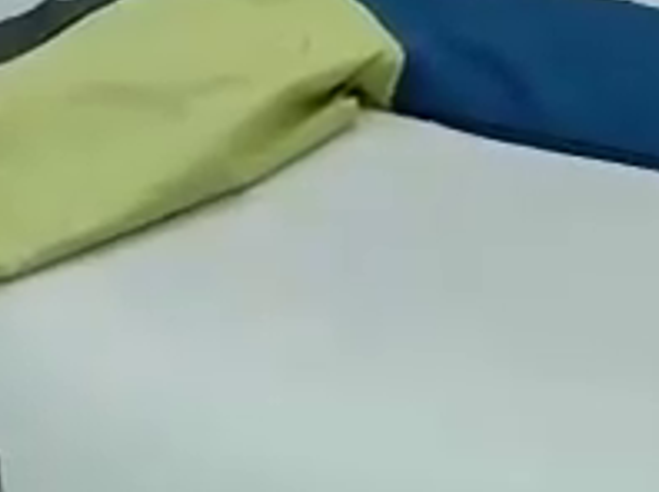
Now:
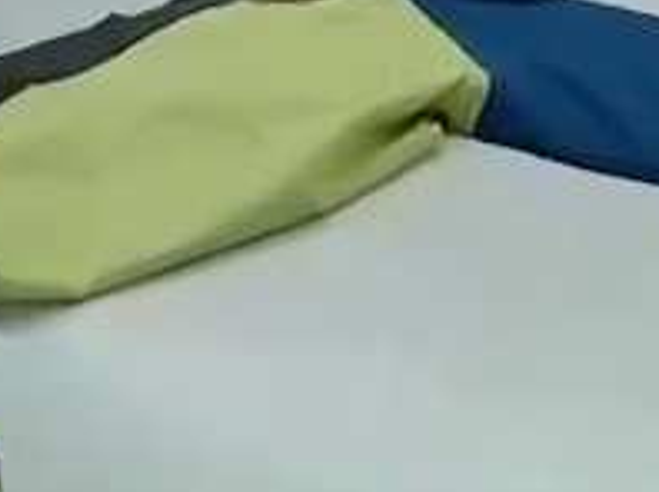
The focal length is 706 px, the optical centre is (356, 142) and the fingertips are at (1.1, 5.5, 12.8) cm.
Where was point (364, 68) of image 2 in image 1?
[286, 45]
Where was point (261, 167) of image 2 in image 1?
[183, 145]
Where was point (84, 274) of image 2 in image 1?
[16, 253]
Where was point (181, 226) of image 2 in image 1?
[108, 204]
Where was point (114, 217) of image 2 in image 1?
[44, 197]
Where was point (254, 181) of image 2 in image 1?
[177, 158]
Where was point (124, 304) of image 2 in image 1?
[57, 281]
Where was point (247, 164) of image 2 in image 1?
[171, 142]
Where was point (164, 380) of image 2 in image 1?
[95, 354]
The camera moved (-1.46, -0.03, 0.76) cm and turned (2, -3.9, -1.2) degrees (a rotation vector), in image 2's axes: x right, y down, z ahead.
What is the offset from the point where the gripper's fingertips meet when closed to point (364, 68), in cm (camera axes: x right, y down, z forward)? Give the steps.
In image 1: (286, 45)
Lens distortion: small
With the camera's turn undone = (286, 45) rotated by (-2, 3.9, 1.2) degrees = (336, 69)
Shift in x = 336 - 364 = -28 px
Pixels from centre = 336 - 356 = -20 px
Depth = (focal length · move right - pixels from centre · move ahead) / shift = (706 · (-1.46) - (-20) · 0.76) / (-28) = (-1030.76 - (-15.2)) / (-28) = -1015.56 / (-28) = 36.3 cm
Right of the camera = (x - centre x) · depth / focal length = (364 - 356) · 36.3 / 706 = 0.4 cm
Down from the camera = (y - centre y) · depth / focal length = (68 - 142) · 36.3 / 706 = -3.8 cm
Offset = (right, down, depth) - fingertips = (0.4, -3.8, 36.3) - (1.1, 5.5, 12.8) = (-0.7, -9.3, 23.5) cm
Between the fingers? no
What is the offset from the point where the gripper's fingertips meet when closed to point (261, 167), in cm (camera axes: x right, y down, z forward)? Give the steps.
In image 1: (183, 145)
Lens distortion: too large to triangulate
Depth by eye ≈ 31.0 cm
Right of the camera = (x - centre x) · depth / focal length = (261 - 356) · 31.0 / 706 = -4.2 cm
Down from the camera = (y - centre y) · depth / focal length = (167 - 142) · 31.0 / 706 = 1.1 cm
Offset = (right, down, depth) - fingertips = (-4.2, 1.1, 31.0) - (1.1, 5.5, 12.8) = (-5.3, -4.4, 18.2) cm
Between the fingers? no
